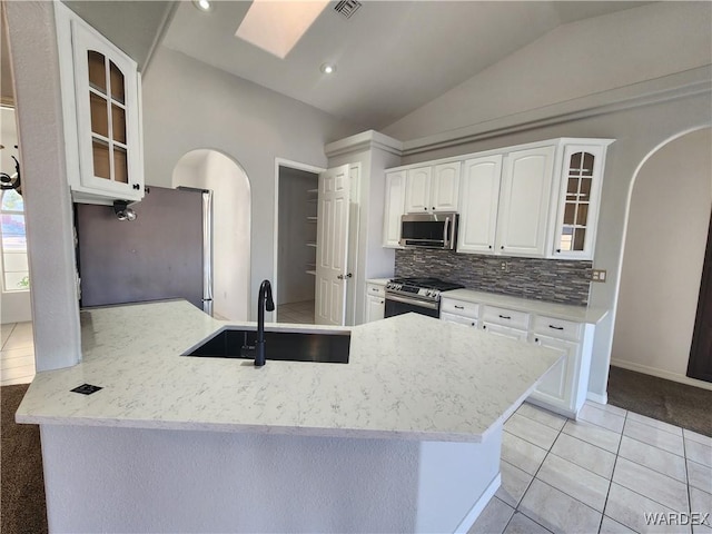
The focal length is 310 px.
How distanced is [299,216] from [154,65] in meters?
3.86

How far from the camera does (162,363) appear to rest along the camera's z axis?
1.24 m

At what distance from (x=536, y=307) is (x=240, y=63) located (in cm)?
377

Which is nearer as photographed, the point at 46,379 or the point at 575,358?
the point at 46,379

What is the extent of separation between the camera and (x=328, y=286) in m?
4.16

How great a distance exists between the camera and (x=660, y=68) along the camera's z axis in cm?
252

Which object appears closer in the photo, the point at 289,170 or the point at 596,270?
the point at 596,270

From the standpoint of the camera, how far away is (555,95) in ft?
10.1

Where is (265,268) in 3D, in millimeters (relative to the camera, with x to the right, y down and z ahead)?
(-1128, 21, 3844)

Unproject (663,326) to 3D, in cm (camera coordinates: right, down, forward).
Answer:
(337, 65, 339)

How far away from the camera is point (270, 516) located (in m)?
1.13

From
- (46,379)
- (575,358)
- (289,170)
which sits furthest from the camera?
(289,170)

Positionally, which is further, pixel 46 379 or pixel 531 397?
pixel 531 397

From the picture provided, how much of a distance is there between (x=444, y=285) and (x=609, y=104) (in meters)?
2.14

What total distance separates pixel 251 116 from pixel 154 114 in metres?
1.02

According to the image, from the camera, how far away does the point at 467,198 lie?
10.7 ft

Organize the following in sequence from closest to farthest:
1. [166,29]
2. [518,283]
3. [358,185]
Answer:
[166,29]
[518,283]
[358,185]

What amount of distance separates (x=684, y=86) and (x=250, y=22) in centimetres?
363

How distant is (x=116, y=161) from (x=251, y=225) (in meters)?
2.20

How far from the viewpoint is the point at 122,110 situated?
152cm

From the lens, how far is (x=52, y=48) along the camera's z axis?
1.05m

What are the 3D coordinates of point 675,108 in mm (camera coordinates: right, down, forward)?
(2456, -1217, 2373)

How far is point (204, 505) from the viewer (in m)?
1.11
